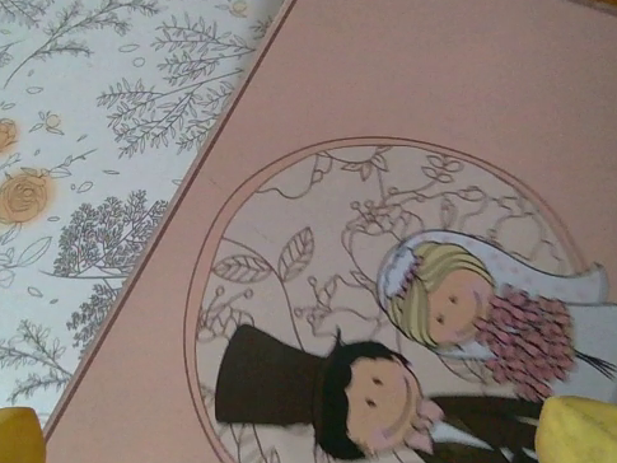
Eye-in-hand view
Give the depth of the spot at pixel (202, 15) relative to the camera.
27.2cm, roughly.
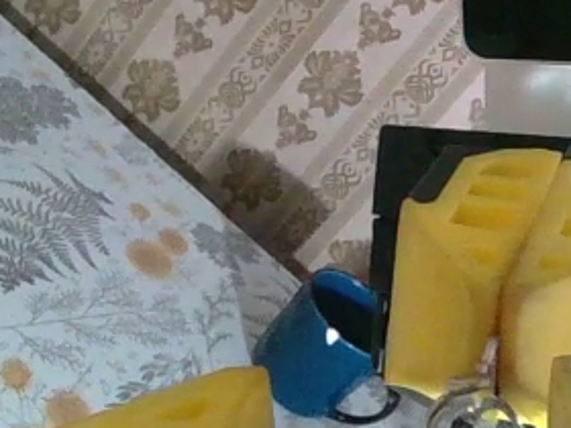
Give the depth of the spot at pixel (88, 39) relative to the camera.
85.8cm, roughly.
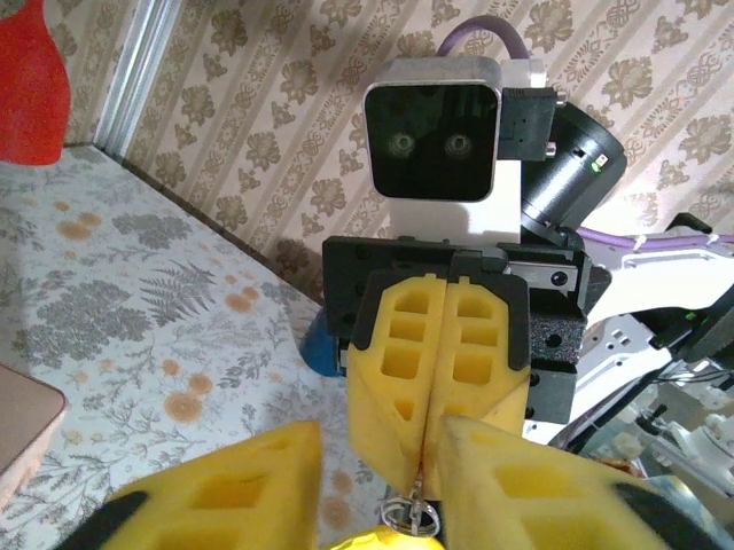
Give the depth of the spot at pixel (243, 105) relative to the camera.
76.9cm, roughly.
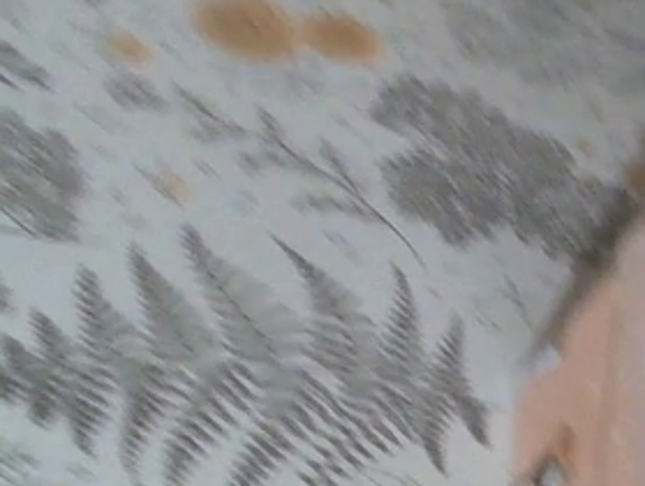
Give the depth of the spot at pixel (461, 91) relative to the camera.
39.0cm, roughly.
